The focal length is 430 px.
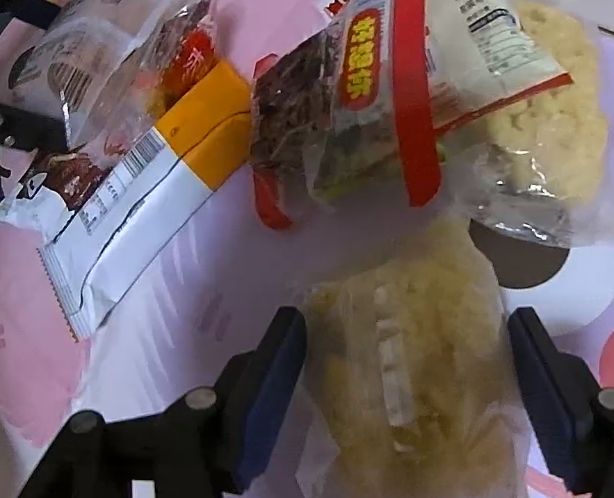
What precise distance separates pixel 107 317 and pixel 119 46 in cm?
11.5

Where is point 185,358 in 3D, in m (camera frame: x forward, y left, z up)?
(0.156, 0.048, -0.042)

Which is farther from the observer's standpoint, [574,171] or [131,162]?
[131,162]

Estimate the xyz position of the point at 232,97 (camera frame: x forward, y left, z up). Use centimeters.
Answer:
(15.8, 3.1, 5.8)

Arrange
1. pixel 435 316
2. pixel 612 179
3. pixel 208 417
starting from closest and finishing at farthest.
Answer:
pixel 208 417, pixel 435 316, pixel 612 179

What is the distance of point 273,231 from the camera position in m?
0.158

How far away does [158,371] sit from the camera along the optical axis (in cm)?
15.8

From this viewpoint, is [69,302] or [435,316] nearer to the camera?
[435,316]

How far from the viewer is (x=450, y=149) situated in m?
0.113

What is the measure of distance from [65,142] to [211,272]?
0.286 ft

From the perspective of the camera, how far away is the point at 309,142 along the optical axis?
12.8cm

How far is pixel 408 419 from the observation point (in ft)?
0.317

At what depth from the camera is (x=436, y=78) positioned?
10.1cm

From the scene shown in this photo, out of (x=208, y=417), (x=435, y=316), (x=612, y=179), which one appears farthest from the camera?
(x=612, y=179)

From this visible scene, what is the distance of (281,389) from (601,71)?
0.173m

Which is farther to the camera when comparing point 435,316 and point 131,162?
point 131,162

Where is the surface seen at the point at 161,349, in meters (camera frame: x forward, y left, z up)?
(0.160, 0.059, -0.040)

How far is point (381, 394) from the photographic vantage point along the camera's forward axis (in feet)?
0.332

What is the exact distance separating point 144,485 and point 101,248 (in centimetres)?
9.7

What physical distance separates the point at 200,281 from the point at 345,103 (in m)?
0.089

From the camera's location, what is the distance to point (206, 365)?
0.500ft

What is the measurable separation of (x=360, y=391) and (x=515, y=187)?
7.2 cm

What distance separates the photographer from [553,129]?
108 millimetres
